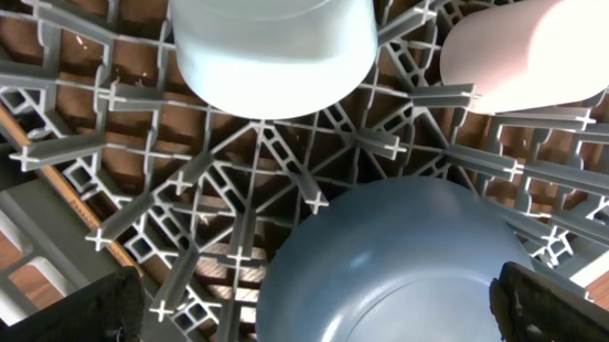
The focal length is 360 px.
The distance of the pale bowl at <274, 34> from pixel <111, 179> is about 0.19 m.
Pixel <398, 61> and the pink cup at <536, 50> sit about 0.10 m from each other.
The camera's distance to pixel <111, 179> is greater than its distance to pixel <281, 317> by 0.06 m.
In this photo, of the pale bowl at <274, 34> and pixel <190, 211>, the one closer to the camera is the pale bowl at <274, 34>.
Relative to the camera, pixel <398, 61> is deeper than pixel <446, 196> by 0.05 m.
In terms of distance to the camera, between pixel <59, 124> and pixel <18, 311> the larger belongs to pixel <59, 124>.
The range from the camera to the pink cup at <536, 50> is 0.18 m.
Pixel <190, 211> lies at a distance from pixel <446, 196> of about 0.18 m.
